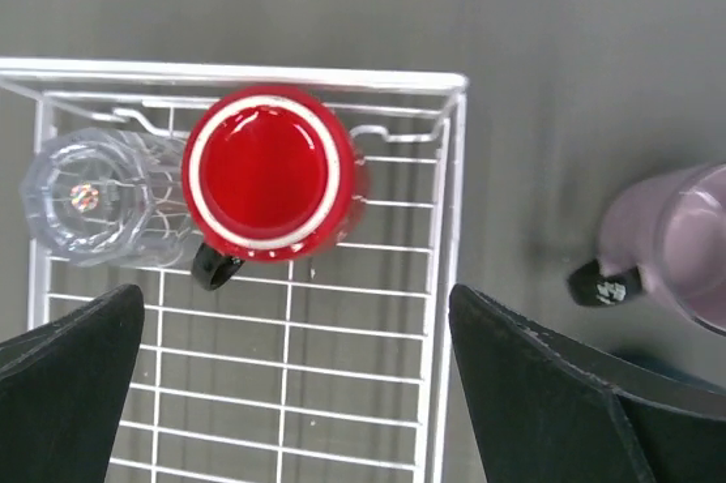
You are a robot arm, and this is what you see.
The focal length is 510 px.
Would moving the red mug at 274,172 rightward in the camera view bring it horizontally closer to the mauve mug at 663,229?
yes
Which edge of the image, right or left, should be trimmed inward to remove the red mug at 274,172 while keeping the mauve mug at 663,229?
left
